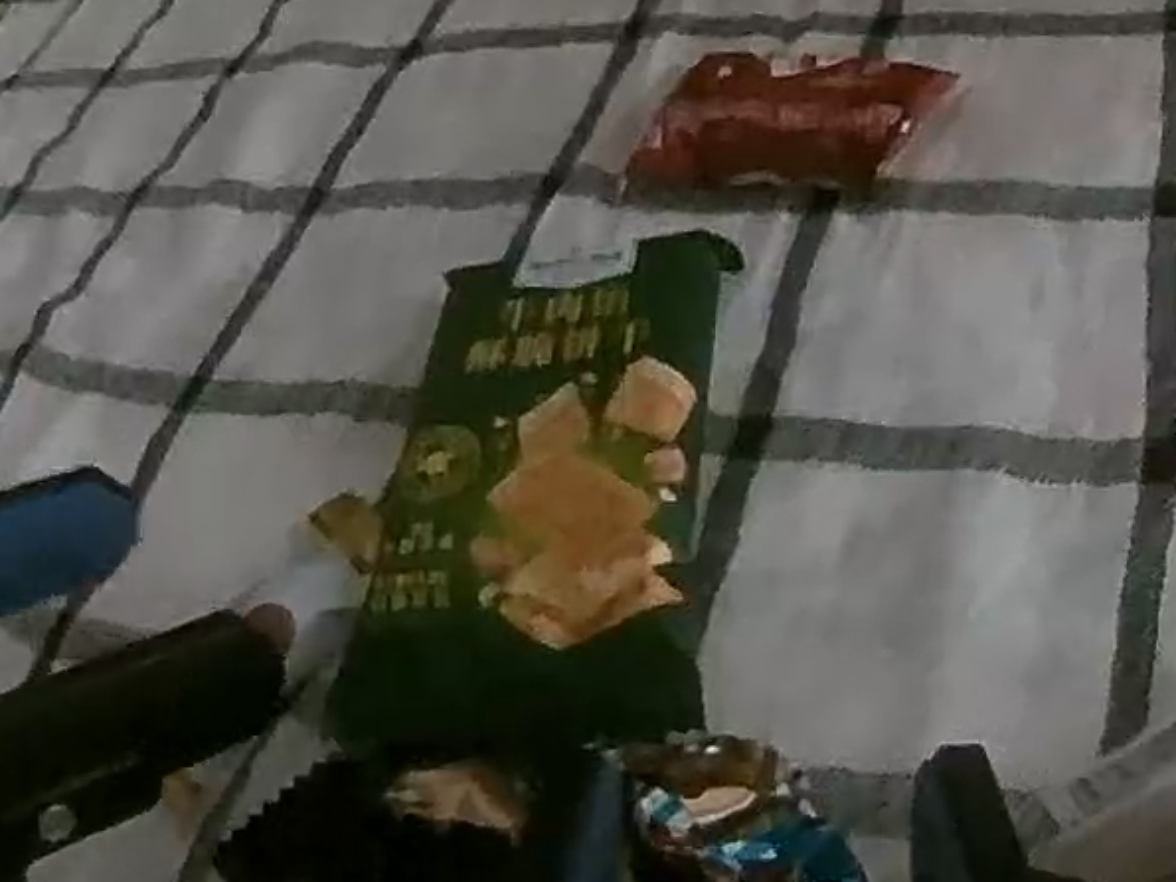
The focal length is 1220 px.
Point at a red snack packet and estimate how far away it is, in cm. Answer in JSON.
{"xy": [829, 121], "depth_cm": 20.0}
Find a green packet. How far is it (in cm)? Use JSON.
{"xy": [532, 523], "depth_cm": 16.5}
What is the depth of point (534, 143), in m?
0.24
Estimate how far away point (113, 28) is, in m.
0.34
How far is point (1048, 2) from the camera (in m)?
0.23
